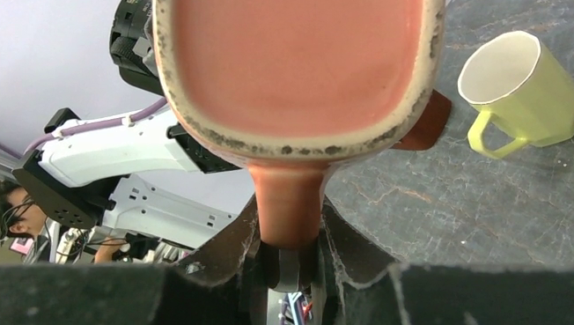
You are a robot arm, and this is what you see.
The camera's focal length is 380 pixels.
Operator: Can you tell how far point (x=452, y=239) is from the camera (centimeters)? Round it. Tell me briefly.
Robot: Approximately 45 centimeters.
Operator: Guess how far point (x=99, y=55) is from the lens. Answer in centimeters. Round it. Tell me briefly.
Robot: Looks like 68 centimeters.
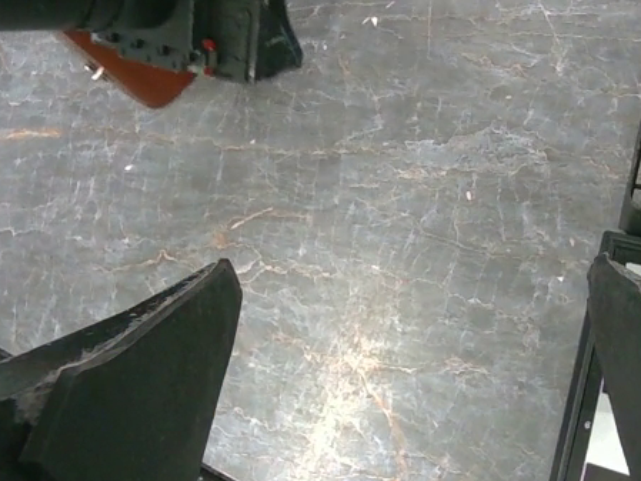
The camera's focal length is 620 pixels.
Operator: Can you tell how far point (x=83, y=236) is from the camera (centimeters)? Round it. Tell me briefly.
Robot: Approximately 50 centimeters.
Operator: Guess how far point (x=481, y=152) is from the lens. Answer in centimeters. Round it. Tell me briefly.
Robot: Looks like 40 centimeters.
